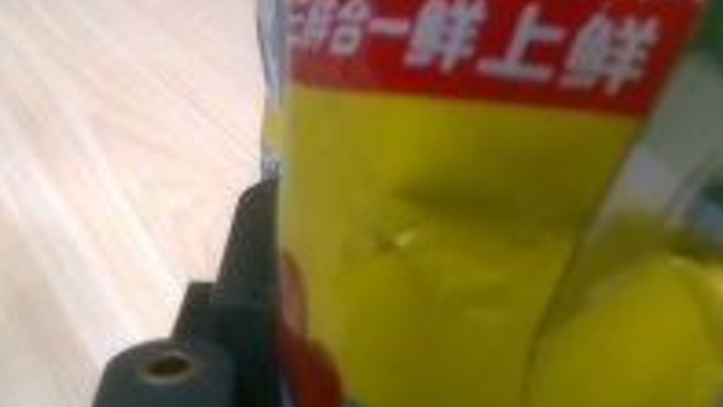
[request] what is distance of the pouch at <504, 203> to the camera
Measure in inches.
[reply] 2.0 inches
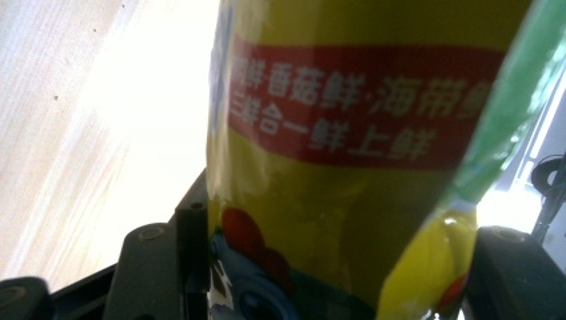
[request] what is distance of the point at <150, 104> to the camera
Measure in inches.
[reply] 10.4 inches
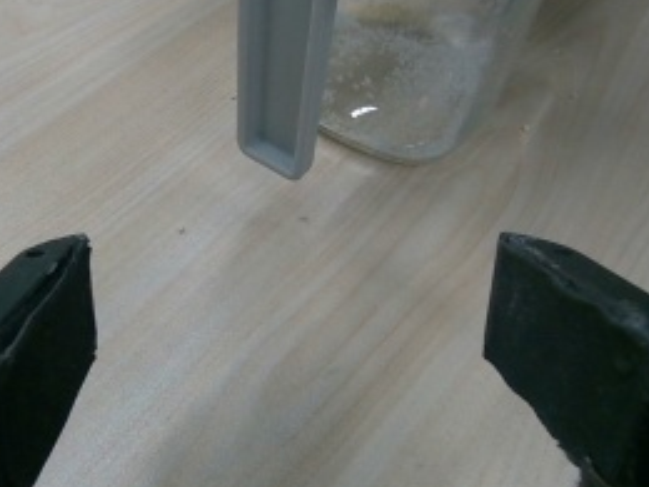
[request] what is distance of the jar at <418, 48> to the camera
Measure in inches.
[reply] 5.7 inches
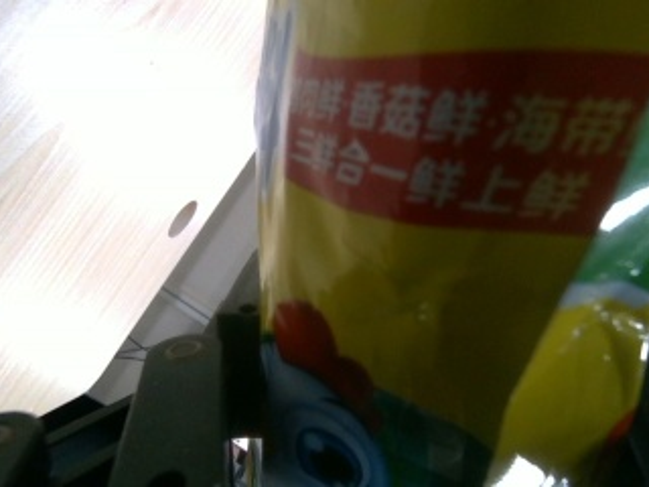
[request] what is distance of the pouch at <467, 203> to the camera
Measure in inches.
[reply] 2.0 inches
